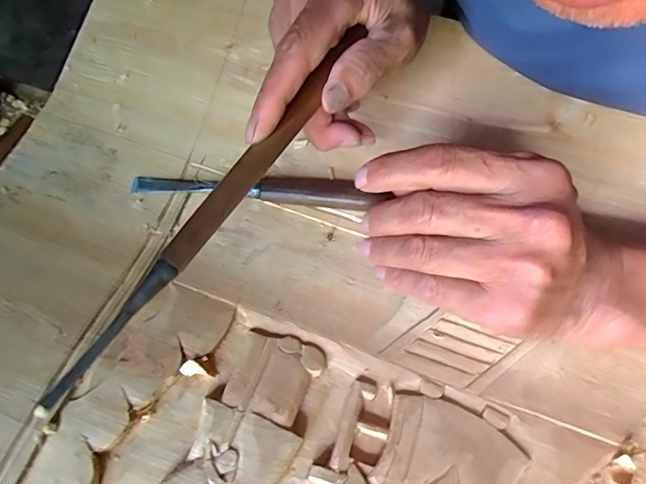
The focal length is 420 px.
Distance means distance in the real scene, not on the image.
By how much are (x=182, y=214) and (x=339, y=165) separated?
117mm

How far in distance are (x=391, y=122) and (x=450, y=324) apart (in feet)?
0.495

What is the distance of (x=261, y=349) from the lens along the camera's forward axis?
0.805 feet

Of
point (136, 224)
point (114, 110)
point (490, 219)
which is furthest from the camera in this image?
point (114, 110)

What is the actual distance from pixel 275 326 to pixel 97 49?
0.272 meters

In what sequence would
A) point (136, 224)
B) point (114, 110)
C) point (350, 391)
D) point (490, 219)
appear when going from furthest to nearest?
point (114, 110)
point (136, 224)
point (350, 391)
point (490, 219)

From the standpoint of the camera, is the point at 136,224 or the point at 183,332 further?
the point at 136,224

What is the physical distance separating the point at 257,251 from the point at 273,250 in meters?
0.011

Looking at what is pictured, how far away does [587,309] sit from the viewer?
228 millimetres

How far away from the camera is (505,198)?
19.5 cm

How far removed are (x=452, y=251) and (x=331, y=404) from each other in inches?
4.30

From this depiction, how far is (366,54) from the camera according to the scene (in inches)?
8.92

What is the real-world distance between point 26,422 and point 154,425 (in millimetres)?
61

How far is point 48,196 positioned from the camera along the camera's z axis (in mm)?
300

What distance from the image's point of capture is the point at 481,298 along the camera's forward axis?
19.8cm

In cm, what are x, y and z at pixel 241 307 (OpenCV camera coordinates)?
(-5.0, 4.0, 26.2)

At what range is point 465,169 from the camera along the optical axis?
0.198m

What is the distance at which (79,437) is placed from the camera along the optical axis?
21.1 centimetres

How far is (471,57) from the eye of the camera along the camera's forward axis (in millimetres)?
319

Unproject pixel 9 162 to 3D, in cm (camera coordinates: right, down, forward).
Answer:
(-23.2, -5.9, 31.4)

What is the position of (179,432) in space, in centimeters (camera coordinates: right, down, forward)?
(-7.5, 10.0, 22.2)

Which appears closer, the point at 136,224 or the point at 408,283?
the point at 408,283

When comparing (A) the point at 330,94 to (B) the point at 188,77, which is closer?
(A) the point at 330,94
